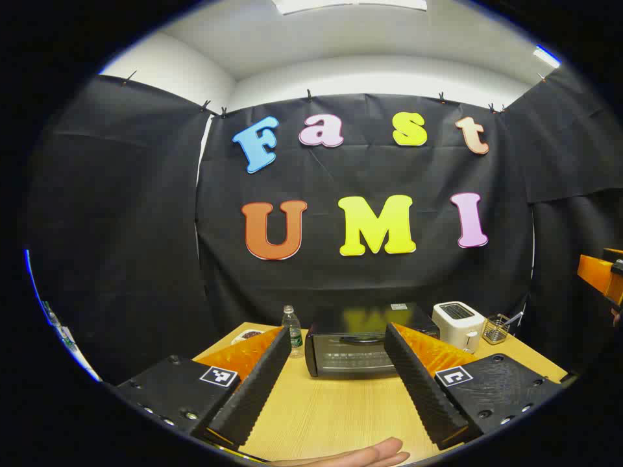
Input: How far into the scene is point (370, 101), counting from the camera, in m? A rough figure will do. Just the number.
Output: 0.96
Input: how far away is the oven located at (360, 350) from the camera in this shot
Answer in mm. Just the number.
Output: 441
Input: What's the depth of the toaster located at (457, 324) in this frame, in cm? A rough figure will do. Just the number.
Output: 42
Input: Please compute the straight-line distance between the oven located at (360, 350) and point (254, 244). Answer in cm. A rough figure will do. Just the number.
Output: 72
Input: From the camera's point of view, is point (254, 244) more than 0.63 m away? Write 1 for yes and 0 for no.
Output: 1
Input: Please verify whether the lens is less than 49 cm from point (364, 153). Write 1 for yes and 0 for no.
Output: 0
